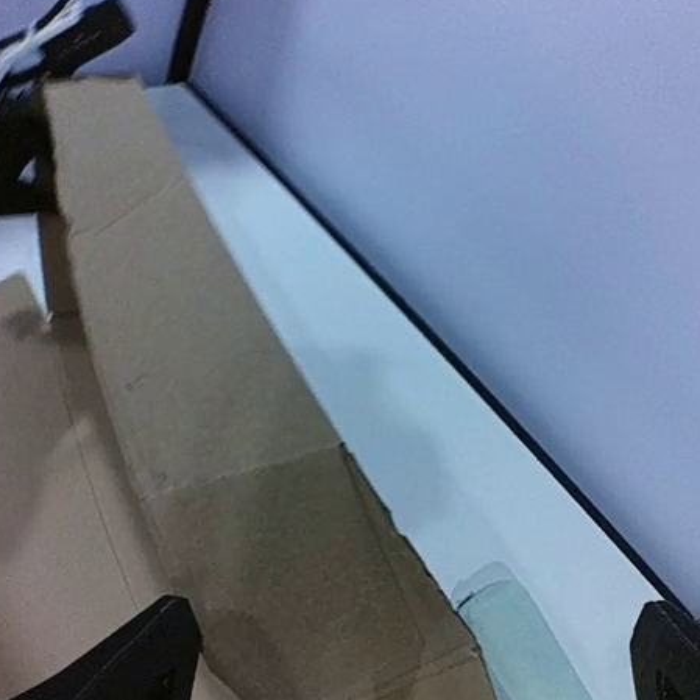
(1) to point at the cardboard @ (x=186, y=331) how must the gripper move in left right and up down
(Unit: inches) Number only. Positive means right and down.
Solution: -2.9, -1.1
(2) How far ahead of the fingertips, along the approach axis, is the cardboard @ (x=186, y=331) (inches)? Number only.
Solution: 3.3
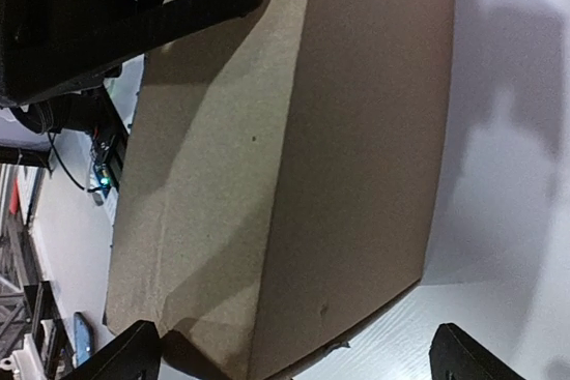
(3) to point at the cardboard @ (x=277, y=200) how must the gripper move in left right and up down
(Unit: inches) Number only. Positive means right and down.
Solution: -0.2, -1.7
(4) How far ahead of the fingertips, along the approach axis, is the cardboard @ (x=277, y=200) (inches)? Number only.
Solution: 0.4
